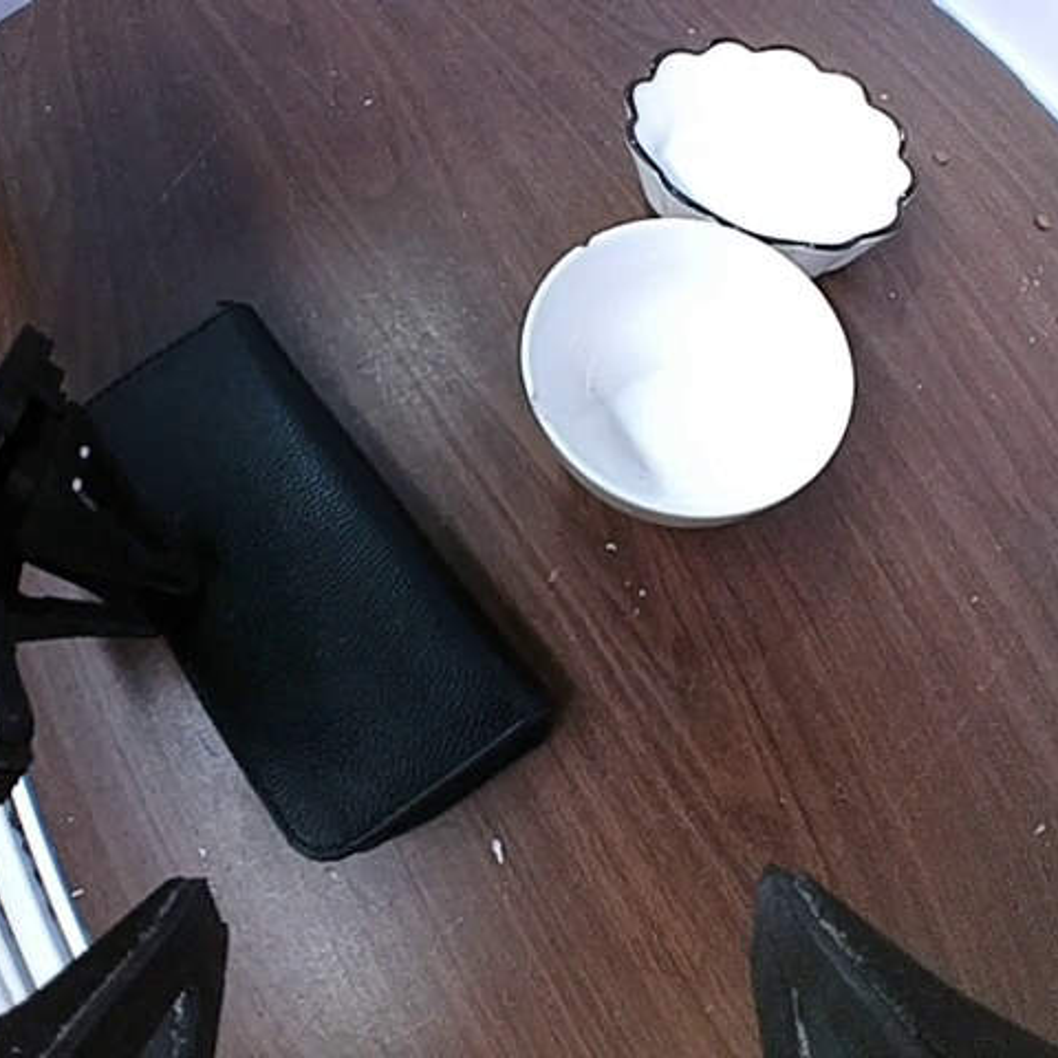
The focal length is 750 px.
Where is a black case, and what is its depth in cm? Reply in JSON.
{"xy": [362, 688], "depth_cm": 25.7}
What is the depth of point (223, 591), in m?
0.273
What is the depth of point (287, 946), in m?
0.255
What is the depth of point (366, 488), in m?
0.282
